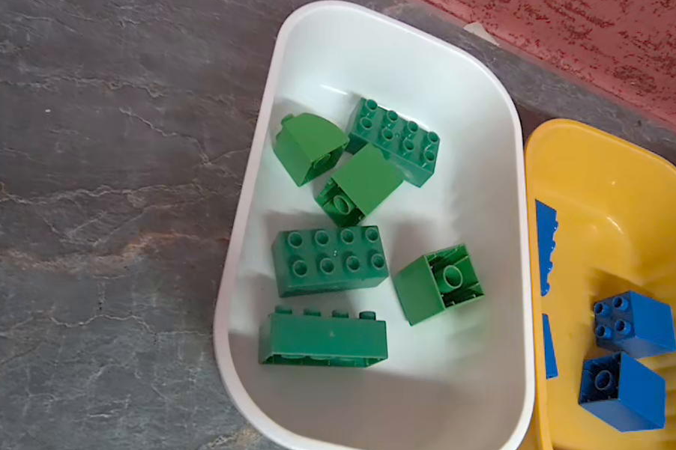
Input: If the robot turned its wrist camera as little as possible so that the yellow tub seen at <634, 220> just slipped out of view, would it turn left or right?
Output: left
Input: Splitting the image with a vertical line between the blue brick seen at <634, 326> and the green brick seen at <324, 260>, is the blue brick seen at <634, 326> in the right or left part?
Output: right
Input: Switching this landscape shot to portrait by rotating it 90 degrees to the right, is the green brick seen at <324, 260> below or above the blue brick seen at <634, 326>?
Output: above
